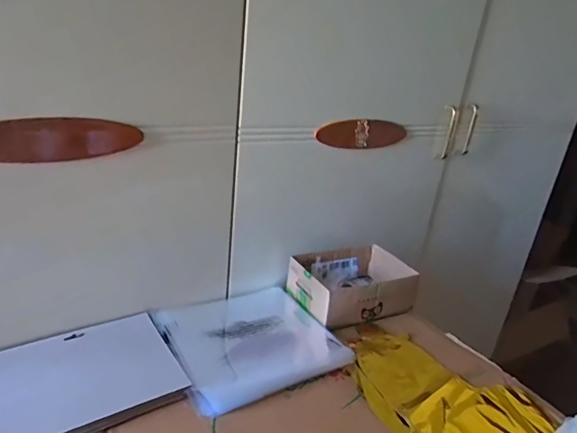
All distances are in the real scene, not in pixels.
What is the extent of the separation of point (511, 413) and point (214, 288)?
0.46m

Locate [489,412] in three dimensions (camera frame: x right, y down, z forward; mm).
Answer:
(250, 243, 534)

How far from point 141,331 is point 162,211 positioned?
193mm

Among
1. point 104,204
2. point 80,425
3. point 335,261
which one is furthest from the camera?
point 335,261

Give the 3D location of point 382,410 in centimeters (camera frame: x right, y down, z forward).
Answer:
(11.6, 24.2, 53.3)

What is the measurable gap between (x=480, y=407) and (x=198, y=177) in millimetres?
503

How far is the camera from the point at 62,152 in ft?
1.60

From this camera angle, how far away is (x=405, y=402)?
54.0cm

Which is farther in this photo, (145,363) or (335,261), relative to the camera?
(335,261)

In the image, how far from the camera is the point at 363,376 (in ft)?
1.91

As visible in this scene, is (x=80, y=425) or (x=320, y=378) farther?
(x=320, y=378)

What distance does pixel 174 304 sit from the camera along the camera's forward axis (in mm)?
724

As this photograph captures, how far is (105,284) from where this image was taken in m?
0.70

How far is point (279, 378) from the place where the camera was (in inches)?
21.97

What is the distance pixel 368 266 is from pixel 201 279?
1.053 ft

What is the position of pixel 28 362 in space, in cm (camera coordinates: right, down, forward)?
(-31.6, 17.7, 52.1)

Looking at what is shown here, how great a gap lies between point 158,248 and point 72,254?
0.13m

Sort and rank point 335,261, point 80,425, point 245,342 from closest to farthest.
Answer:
point 80,425 < point 245,342 < point 335,261

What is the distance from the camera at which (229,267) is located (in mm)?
706

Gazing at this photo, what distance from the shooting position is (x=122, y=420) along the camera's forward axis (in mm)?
471

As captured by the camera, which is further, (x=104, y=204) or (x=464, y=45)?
(x=464, y=45)

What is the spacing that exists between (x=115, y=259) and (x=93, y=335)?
0.493 ft

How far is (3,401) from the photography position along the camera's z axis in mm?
468
